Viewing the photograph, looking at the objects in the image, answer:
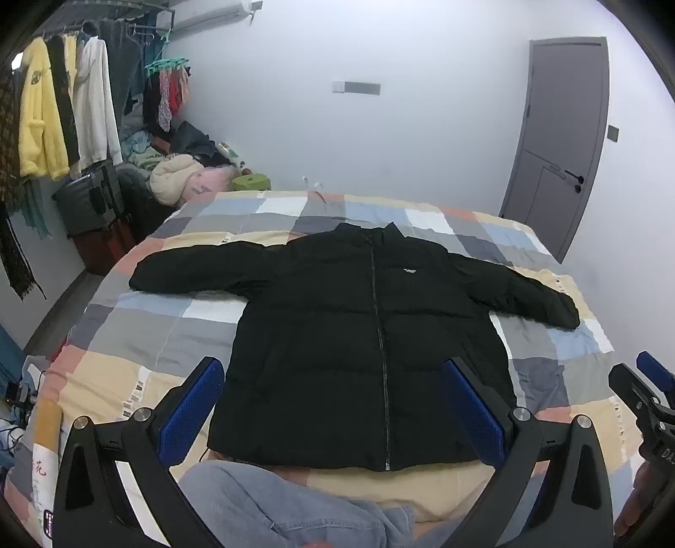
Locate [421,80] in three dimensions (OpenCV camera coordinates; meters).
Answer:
(0.634, -1.497, 1.392)

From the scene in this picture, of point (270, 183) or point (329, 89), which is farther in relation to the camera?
point (270, 183)

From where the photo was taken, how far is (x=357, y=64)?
1.376 m

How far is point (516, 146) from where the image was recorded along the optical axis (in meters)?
1.540

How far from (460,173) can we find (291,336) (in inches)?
78.34

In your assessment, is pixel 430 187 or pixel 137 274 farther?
pixel 430 187

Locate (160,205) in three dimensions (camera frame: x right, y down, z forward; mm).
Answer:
(-1362, -615, 1612)

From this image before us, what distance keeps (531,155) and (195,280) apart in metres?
2.263

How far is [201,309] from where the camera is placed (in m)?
0.585

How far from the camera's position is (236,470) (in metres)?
0.273

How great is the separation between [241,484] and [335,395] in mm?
214

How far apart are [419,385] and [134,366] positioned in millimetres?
609

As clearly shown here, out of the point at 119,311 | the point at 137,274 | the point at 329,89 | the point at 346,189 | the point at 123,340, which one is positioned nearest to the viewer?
the point at 123,340

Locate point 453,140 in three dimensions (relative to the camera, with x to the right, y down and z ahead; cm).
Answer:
(92.7, -112.9, 165.0)

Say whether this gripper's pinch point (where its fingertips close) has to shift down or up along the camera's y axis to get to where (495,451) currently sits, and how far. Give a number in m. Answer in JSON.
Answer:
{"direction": "down", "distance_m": 0.019}

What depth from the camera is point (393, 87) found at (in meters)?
1.468

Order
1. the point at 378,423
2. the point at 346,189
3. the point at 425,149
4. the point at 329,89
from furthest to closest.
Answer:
the point at 346,189, the point at 425,149, the point at 329,89, the point at 378,423

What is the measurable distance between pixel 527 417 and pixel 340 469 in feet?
1.242

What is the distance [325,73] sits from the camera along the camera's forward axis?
4.721 feet

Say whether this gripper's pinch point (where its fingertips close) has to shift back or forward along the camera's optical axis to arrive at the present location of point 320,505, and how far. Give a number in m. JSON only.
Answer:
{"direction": "forward", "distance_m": 0.124}

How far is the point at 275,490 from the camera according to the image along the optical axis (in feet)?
0.858

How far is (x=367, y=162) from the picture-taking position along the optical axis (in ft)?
6.185

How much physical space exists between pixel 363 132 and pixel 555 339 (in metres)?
1.831

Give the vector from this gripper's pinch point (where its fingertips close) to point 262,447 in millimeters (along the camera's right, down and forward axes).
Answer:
(-112, 216, 199)

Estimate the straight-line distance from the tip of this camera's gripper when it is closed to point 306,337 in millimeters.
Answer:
386

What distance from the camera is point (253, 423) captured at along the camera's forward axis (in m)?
0.360

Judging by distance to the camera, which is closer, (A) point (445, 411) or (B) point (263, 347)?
(A) point (445, 411)
